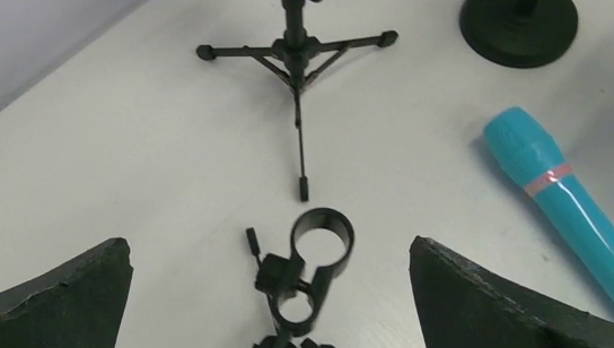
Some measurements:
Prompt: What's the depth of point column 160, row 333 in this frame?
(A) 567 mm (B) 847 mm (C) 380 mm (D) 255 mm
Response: C

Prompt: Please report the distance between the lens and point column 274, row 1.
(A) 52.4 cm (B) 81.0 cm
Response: A

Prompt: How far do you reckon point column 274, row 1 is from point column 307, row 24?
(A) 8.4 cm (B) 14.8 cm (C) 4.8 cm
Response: C

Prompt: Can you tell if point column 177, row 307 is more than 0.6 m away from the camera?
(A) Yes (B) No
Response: B

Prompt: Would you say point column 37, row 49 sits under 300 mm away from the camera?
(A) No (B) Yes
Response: A

